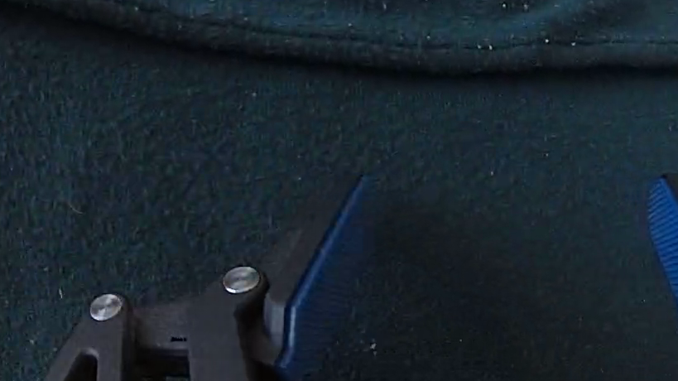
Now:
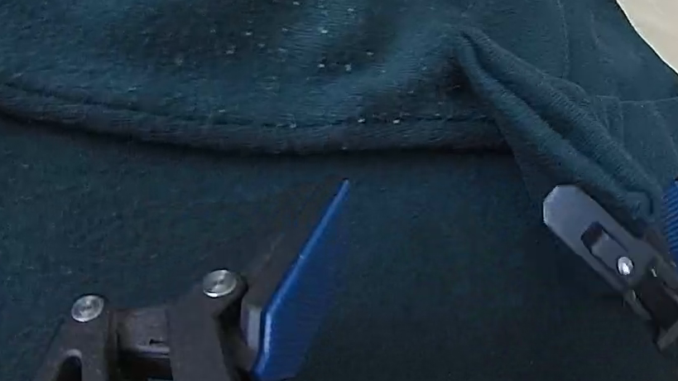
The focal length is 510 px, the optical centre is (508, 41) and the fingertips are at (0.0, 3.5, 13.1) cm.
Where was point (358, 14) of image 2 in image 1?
out of view
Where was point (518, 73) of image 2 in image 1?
[675, 7]
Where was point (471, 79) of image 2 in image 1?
[634, 12]
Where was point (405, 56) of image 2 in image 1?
out of view
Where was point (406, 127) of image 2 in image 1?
[585, 48]
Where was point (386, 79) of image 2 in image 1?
[560, 12]
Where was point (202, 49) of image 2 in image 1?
out of view
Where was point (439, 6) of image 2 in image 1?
out of view
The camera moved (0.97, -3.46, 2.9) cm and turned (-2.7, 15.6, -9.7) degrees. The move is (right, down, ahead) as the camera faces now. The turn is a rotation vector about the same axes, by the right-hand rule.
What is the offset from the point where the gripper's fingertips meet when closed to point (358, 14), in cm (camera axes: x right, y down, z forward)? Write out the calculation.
In image 1: out of view, so can't triangulate
Estimated depth ≈ 17.2 cm
Right of the camera = (x − centre x) × depth ÷ focal length = (358 − 508) × 17.2 ÷ 510 = -5.1 cm
Down from the camera = (y − centre y) × depth ÷ focal length = (14 − 41) × 17.2 ÷ 510 = -0.9 cm
From the fingertips = (right, down, depth) − fingertips = (-5.1, -0.9, 17.2) − (0.0, 3.5, 13.1) = (-5.1, -4.4, 4.1) cm
Would the fingertips close on that exact spot? no
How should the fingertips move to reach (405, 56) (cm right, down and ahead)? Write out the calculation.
In image 1: out of view, so can't triangulate
Estimated depth ≈ 18.1 cm
Right of the camera = (x − centre x) × depth ÷ focal length = (405 − 508) × 18.1 ÷ 510 = -3.7 cm
Down from the camera = (y − centre y) × depth ÷ focal length = (56 − 41) × 18.1 ÷ 510 = 0.5 cm
From the fingertips = (right, down, depth) − fingertips = (-3.7, 0.5, 18.1) − (0.0, 3.5, 13.1) = (-3.7, -3.0, 5.0) cm
Would the fingertips close on that exact spot? no
